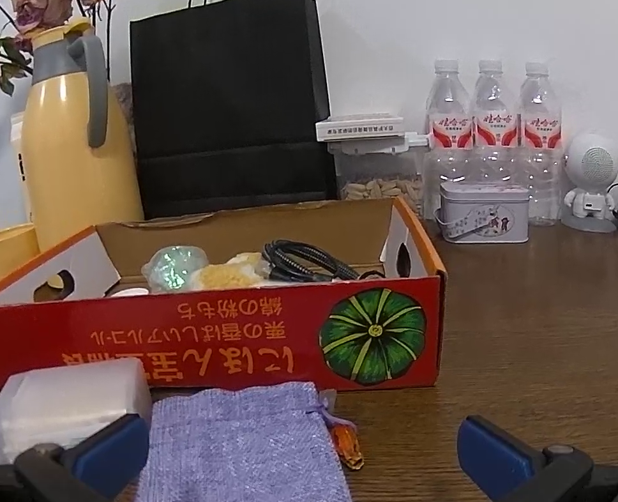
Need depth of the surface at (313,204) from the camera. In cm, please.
46.6
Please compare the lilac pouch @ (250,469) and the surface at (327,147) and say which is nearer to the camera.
lilac pouch @ (250,469)
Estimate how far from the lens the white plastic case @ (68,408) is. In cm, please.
20.4
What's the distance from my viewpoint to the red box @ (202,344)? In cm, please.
26.5
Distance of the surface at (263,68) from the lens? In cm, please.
55.1
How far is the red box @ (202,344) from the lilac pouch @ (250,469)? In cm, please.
8.7
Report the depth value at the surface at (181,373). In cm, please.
27.4
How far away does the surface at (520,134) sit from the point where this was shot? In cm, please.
58.1
